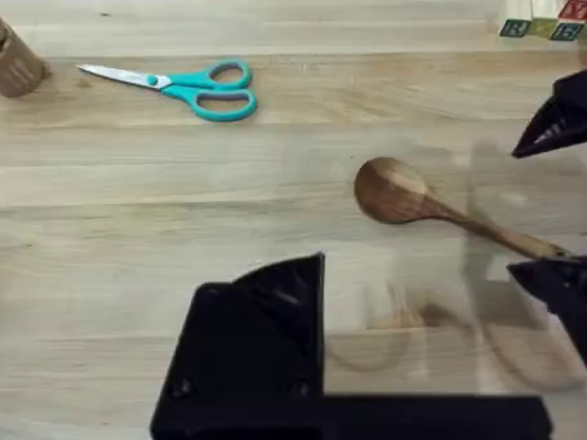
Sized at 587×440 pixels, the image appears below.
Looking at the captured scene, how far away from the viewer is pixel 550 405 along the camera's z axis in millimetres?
423

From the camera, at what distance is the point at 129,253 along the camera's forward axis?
49.0cm

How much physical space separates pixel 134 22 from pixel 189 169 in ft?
0.682

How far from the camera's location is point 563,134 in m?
0.337

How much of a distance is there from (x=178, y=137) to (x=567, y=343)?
455 millimetres

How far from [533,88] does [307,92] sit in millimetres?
262

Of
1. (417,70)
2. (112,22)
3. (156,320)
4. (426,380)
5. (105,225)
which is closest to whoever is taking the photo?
(426,380)

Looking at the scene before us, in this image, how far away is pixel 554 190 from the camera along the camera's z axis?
0.489m

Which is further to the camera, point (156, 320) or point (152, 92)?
point (152, 92)

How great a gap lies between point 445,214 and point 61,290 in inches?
15.58

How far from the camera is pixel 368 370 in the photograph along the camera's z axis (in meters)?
0.441

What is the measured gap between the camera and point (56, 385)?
453 mm

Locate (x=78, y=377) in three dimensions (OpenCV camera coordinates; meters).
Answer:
(-0.202, 0.148, 0.455)

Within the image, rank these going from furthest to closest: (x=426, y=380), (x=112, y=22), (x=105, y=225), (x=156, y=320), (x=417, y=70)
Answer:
(x=112, y=22), (x=417, y=70), (x=105, y=225), (x=156, y=320), (x=426, y=380)

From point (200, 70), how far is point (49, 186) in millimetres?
208

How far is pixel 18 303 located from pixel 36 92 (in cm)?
24.0

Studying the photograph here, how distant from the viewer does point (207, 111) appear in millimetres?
527

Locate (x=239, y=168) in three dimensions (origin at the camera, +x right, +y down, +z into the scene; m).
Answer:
(-0.058, -0.056, 0.514)

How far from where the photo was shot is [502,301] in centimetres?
45.5

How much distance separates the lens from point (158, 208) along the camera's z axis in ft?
1.656

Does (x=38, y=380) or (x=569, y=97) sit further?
(x=38, y=380)

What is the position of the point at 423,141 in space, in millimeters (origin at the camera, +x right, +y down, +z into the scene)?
(145, -87, 515)

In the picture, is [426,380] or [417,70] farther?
[417,70]
